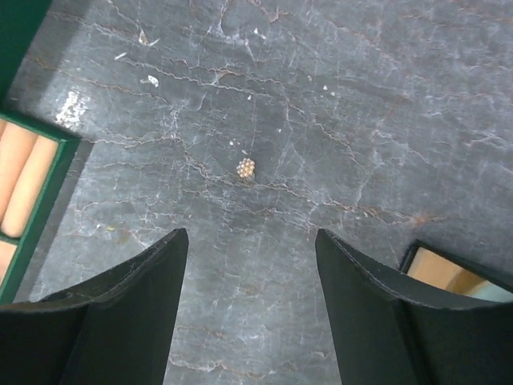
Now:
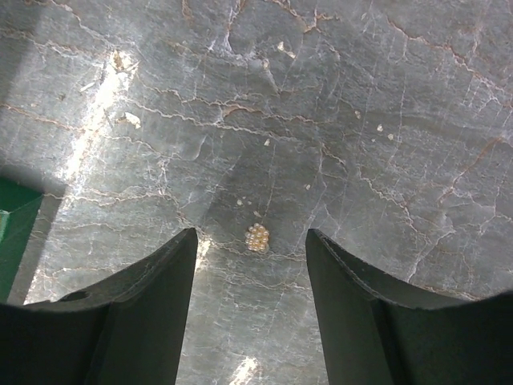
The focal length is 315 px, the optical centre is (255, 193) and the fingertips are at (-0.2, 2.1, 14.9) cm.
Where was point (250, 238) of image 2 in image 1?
[241, 167]
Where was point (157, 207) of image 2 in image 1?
[169, 148]
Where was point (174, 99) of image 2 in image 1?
[183, 66]
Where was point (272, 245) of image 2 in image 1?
[257, 176]
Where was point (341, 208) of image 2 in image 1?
[304, 147]
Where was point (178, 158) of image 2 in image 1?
[186, 109]
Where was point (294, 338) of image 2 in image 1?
[277, 257]
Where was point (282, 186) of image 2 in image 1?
[261, 130]
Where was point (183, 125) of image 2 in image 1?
[190, 85]
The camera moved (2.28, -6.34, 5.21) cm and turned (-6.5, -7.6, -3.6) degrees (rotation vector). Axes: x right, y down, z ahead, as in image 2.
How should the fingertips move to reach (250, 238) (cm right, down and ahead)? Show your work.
Same point in image 1: (241, 167)
Lens distortion: small
Without the rotation = (241, 167) rotated by (6.5, 7.6, 3.6) degrees = (286, 131)
Parallax in y = 131 − 238 = -107 px
Pixels from centre = 131 − 193 = -62 px
Depth = (focal length × move down − pixels from centre × move ahead) / parallax = (315 × (-6.34) − (-62) × 5.21) / (-107) = (-1997.1 − (-323.02)) / (-107) = -1674.08 / (-107) = 15.6 cm
Right of the camera = (x − centre x) × depth / focal length = (250 − 255) × 15.6 / 315 = -0.2 cm
Down from the camera = (y − centre y) × depth / focal length = (238 − 193) × 15.6 / 315 = 2.2 cm
From the fingertips = (right, down, depth) − fingertips = (-0.2, 2.2, 15.6) − (-0.2, 2.1, 14.9) = (0.0, 0.1, 0.7) cm
Between the fingers? yes
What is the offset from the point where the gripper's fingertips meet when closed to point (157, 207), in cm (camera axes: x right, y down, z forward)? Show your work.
Same point in image 1: (169, 148)
Lens distortion: small
Without the rotation = (169, 148) rotated by (6.5, 7.6, 3.6) degrees = (215, 108)
Parallax in y = 108 − 207 = -99 px
Pixels from centre = 108 − 193 = -85 px
Depth = (focal length × move down − pixels from centre × move ahead) / parallax = (315 × (-6.34) − (-85) × 5.21) / (-99) = (-1997.1 − (-442.85)) / (-99) = -1554.25 / (-99) = 15.7 cm
Right of the camera = (x − centre x) × depth / focal length = (157 − 255) × 15.7 / 315 = -4.9 cm
Down from the camera = (y − centre y) × depth / focal length = (207 − 193) × 15.7 / 315 = 0.7 cm
From the fingertips = (right, down, depth) − fingertips = (-4.9, 0.7, 15.7) − (-0.2, 2.1, 14.9) = (-4.7, -1.4, 0.8) cm
Between the fingers? no
